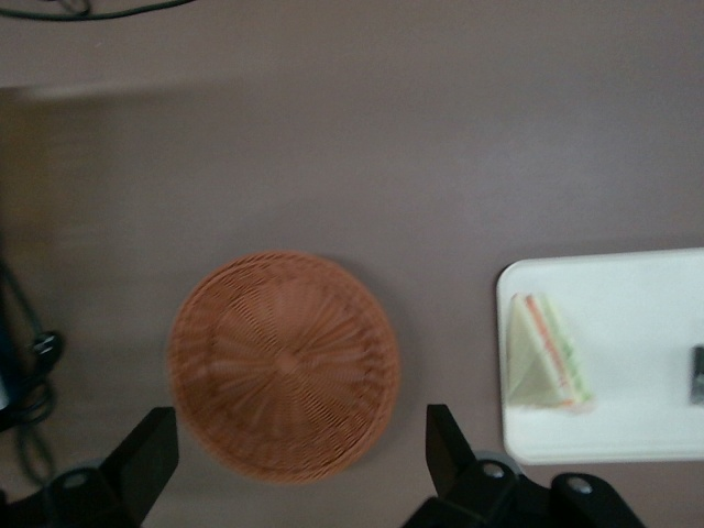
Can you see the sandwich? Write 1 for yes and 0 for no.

1

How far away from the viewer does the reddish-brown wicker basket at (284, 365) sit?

0.571 m

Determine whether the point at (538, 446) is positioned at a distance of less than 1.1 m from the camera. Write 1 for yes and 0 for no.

1

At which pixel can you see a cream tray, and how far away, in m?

(633, 424), 0.545 m

